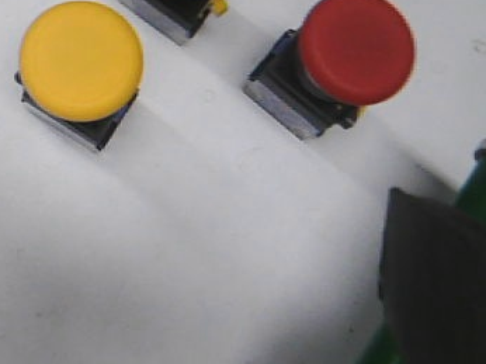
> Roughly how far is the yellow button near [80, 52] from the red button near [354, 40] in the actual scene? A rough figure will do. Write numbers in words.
nine centimetres
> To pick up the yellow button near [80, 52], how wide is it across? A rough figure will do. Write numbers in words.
four centimetres
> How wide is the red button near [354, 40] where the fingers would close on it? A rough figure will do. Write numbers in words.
four centimetres
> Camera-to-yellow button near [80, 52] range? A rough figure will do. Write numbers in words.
twenty-one centimetres
